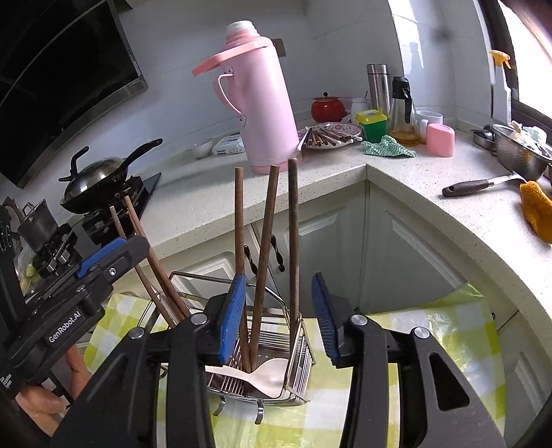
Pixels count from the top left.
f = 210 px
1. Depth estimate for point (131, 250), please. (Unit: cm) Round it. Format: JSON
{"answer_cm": 13}
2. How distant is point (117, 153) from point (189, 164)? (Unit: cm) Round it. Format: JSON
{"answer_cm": 40}
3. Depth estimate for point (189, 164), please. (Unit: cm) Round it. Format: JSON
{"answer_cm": 74}
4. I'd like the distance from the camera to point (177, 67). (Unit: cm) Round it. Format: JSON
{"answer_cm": 61}
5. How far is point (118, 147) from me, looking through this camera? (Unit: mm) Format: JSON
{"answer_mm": 702}
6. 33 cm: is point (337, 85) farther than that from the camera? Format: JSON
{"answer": true}
